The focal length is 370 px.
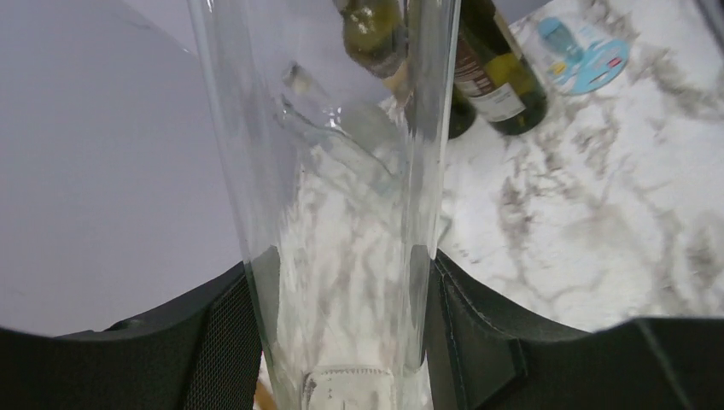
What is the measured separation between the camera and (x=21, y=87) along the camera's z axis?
1.800 feet

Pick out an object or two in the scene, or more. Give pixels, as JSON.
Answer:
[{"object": "bottle", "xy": [341, 196]}]

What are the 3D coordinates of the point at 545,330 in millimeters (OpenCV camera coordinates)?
(33, 22, 68)

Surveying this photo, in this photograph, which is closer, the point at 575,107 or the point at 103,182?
the point at 575,107

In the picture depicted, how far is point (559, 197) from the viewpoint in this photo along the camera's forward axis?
0.38 metres

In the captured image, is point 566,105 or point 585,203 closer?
point 585,203

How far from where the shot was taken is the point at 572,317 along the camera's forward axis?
1.038ft

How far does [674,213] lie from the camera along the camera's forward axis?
0.30 metres

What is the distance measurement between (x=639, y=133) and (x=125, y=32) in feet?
2.73

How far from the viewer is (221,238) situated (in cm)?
72.4

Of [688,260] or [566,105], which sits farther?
[566,105]

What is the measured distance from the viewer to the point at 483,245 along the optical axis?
0.41 metres

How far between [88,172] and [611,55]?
29.62 inches

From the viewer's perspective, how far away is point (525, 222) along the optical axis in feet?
1.29

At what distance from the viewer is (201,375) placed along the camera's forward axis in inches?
2.94

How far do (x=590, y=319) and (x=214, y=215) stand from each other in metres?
0.65

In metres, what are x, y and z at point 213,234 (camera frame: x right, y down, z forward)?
(-0.294, 0.048, 0.717)

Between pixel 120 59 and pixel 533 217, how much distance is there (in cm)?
73.8
